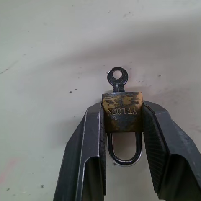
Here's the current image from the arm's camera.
I want to know how far point x=86, y=101 is from the camera. I need it in m. Reply in plain English. Answer: Seen from the camera, point x=86, y=101 lies at a depth of 0.105 m.
I want to know how far the brass padlock at x=122, y=112 is from the camera. I need it in m. Reply in plain English. Answer: Seen from the camera, the brass padlock at x=122, y=112 lies at a depth of 0.091 m.
I want to know how far the key at x=117, y=78 is from the camera. I need it in m. Reply in plain English. Answer: Seen from the camera, the key at x=117, y=78 lies at a depth of 0.106 m.
I want to know how far point x=16, y=159 is from the camera. I need it in m. Reply in plain English. Answer: Seen from the camera, point x=16, y=159 lies at a depth of 0.099 m.
I want to know how far point x=164, y=117 is from the camera. I need it in m. Reply in plain English. Answer: Seen from the camera, point x=164, y=117 lies at a depth of 0.072 m.
I want to know how far point x=194, y=90 is from the camera. I need it in m. Reply in plain English. Answer: Seen from the camera, point x=194, y=90 lies at a depth of 0.105 m.
What is the depth value of point x=116, y=141? I need it in m. Reply in plain English. Answer: Seen from the camera, point x=116, y=141 lies at a depth of 0.098 m.
Under 0.06 m from the camera, point x=148, y=86? (yes/no) Answer: No.
